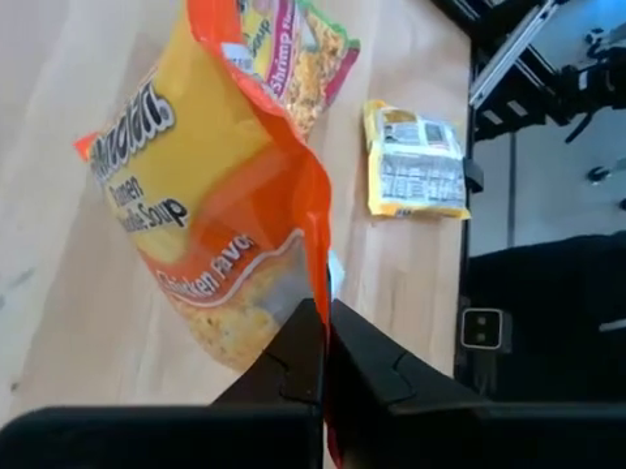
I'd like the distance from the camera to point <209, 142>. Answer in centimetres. Point <209, 142> has a depth from the camera of 9.8cm.
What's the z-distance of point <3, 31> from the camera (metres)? The camera is separated from point <3, 31> by 0.245m.
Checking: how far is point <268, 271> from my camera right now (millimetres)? Point <268, 271> sits 107mm from the camera.
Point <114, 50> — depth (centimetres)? Point <114, 50> lies at roughly 28.9cm from the camera.
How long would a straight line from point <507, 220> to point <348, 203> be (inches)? Taking depth into account, point <507, 220> and point <348, 203> are 86.8in apart.
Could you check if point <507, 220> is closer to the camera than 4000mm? Yes.
